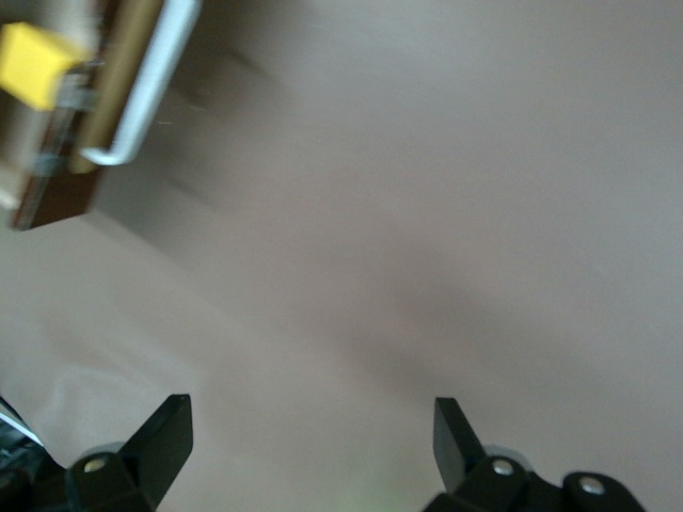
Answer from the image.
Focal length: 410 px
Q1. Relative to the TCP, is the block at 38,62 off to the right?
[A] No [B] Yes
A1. [A] No

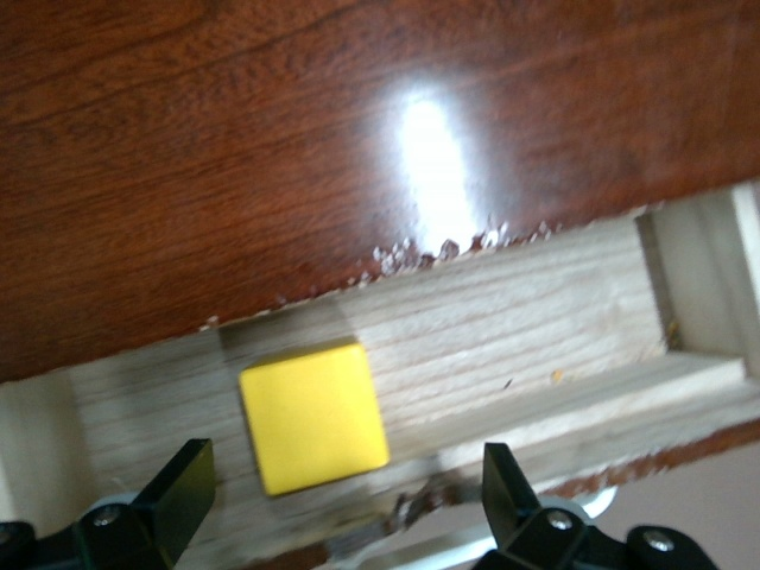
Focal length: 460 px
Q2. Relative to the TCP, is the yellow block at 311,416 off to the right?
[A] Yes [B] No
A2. [B] No

